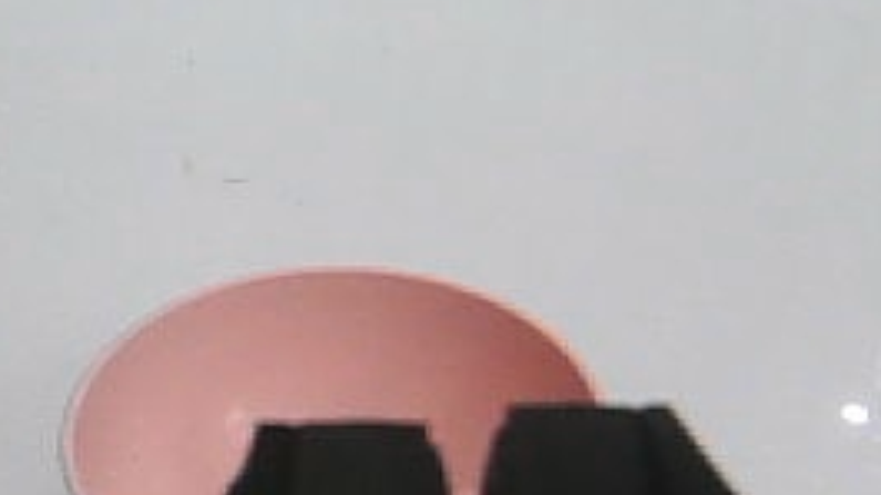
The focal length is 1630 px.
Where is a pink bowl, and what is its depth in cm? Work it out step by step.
Location: (297, 343)
Endpoints: (74, 488), (564, 349)
Span in the image = sqrt((564 - 74)^2 + (488 - 349)^2) = 509 px
Real span: about 13.0 cm
Distance from the camera = focal length * real span / span in the image = 1630 * 13.0 / 509 = 41.6 cm
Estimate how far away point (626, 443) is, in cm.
10.8
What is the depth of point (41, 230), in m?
0.580
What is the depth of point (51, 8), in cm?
74.8
